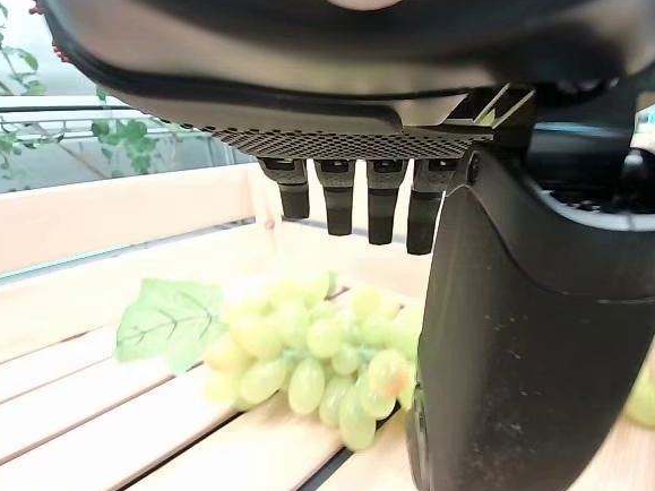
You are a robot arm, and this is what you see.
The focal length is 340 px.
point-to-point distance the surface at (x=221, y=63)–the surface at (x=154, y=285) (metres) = 0.21
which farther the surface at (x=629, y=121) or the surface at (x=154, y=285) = surface at (x=154, y=285)
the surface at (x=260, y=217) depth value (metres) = 0.41
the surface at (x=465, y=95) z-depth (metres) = 0.06
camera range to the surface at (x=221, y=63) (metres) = 0.05
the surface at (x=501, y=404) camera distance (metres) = 0.06
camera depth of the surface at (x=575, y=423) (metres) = 0.06
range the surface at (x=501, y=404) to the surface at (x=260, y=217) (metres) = 0.37
